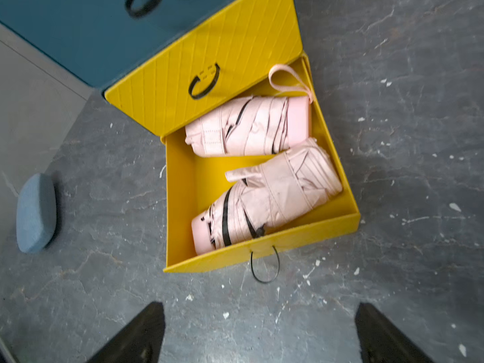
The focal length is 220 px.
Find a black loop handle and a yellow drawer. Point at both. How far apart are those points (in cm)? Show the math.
Black loop handle: pixel (198, 96), depth: about 19.9 cm
Yellow drawer: pixel (247, 39), depth: about 19.8 cm
Offset across the image: about 6.4 cm
Depth offset = 19.9 - 19.8 = 0.1 cm
Total distance = sqrt(offset across the image^2 + depth offset^2) = sqrt(6.4^2 + 0.1^2) = 6.4 cm
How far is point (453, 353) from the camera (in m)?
0.172
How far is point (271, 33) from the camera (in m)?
0.199
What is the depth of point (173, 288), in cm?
27.7
